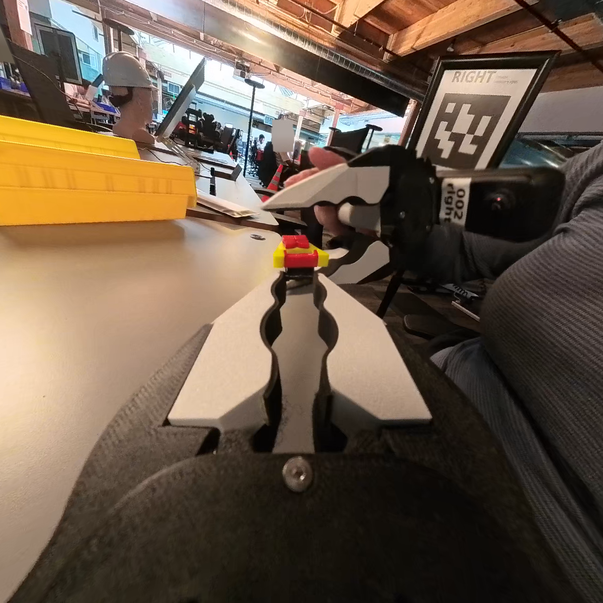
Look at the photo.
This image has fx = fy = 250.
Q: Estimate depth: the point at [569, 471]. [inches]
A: 6.3 in
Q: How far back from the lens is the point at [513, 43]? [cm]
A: 392.8 cm
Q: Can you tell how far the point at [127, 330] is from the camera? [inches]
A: 8.9 in
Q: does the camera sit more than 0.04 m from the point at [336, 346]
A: yes
